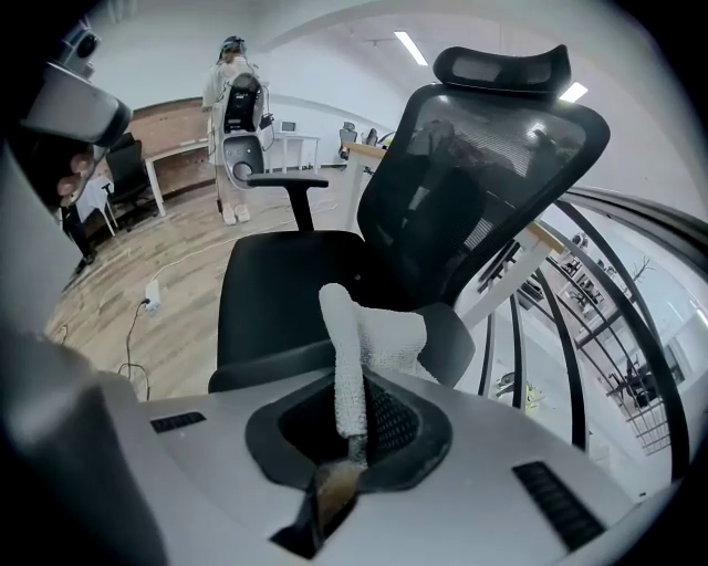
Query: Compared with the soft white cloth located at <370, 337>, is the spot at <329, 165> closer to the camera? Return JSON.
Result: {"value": false}
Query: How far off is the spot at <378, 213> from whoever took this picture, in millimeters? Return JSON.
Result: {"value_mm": 476}
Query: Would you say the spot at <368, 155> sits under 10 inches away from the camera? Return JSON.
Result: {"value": false}
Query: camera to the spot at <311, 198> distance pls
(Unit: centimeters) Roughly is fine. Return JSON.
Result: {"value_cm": 200}
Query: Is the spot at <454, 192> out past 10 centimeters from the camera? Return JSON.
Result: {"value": true}
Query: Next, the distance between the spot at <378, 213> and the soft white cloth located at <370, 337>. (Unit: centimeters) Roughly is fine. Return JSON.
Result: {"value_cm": 44}
